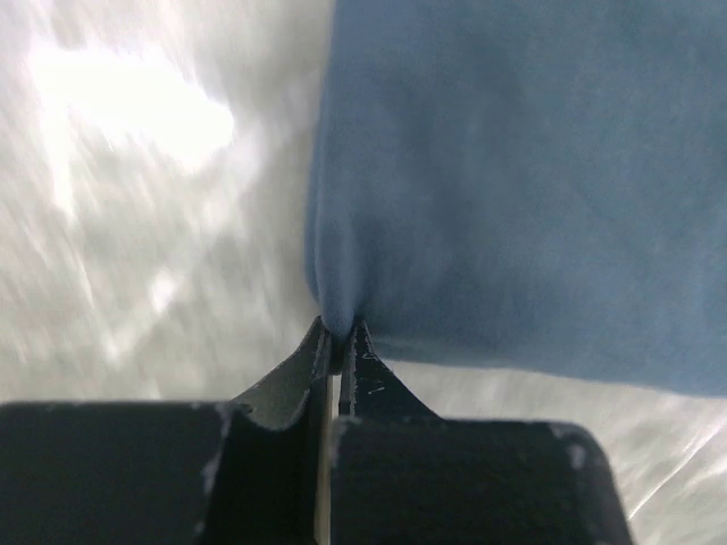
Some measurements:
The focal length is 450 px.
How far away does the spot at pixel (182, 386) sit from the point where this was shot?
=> ~162 mm
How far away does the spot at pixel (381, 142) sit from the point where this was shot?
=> ~122 mm
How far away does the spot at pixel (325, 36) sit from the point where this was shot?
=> ~107 mm
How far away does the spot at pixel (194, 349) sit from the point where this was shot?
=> ~154 mm
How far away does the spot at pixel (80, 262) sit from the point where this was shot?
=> ~131 mm
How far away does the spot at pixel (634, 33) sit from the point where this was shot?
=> ~114 mm
